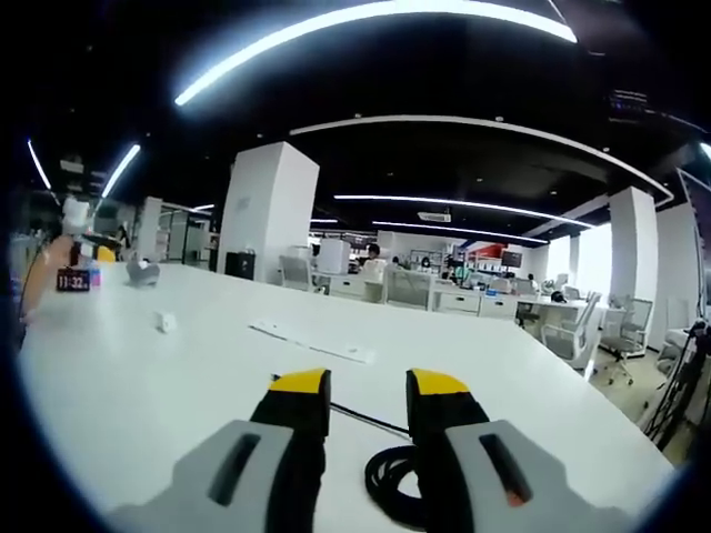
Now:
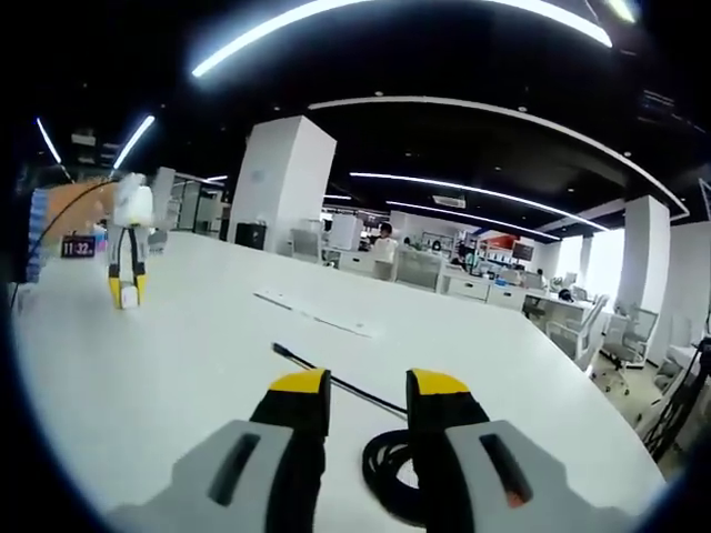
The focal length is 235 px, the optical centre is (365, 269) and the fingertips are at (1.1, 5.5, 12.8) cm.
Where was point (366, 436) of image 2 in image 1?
[366, 457]
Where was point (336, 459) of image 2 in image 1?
[340, 477]
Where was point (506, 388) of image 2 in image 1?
[500, 397]
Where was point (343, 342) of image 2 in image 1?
[338, 368]
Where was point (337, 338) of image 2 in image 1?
[332, 365]
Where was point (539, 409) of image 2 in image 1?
[535, 413]
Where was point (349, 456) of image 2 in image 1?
[352, 476]
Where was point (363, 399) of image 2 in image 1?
[361, 421]
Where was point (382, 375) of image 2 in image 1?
[378, 398]
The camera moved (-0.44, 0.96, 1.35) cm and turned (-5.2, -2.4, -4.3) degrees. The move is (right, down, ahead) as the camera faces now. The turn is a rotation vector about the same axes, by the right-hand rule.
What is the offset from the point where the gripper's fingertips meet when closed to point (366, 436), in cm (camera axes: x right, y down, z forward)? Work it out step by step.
Match in image 1: (366, 457)
Lens distortion: too large to triangulate
Estimated depth ≈ 16.8 cm
Right of the camera ≈ 0.0 cm
Down from the camera ≈ 14.6 cm
Offset = (right, down, depth) - fingertips = (0.0, 14.6, 16.8) - (1.1, 5.5, 12.8) = (-1.1, 9.1, 4.0) cm
Between the fingers? no
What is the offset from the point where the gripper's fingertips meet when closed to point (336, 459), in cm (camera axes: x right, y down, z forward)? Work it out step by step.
Match in image 1: (340, 477)
Lens distortion: too large to triangulate
Estimated depth ≈ 13.6 cm
Right of the camera ≈ -2.3 cm
Down from the camera ≈ 14.6 cm
Offset = (right, down, depth) - fingertips = (-2.3, 14.6, 13.6) - (1.1, 5.5, 12.8) = (-3.4, 9.1, 0.8) cm
Between the fingers? no
